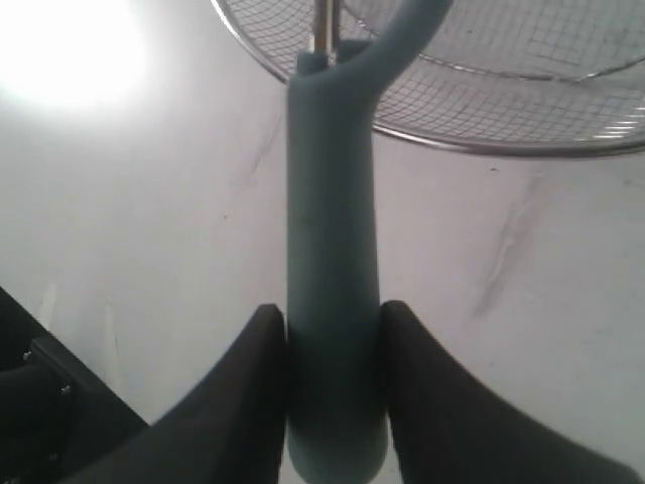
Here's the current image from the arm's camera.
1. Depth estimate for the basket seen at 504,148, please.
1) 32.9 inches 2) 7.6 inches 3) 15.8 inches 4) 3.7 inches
2
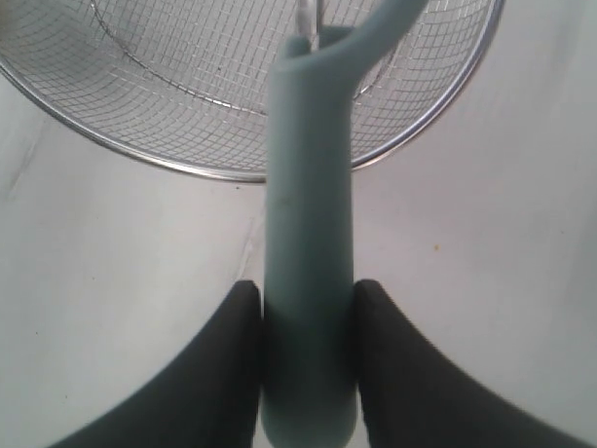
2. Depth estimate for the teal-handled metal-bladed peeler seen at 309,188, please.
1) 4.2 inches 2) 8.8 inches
1
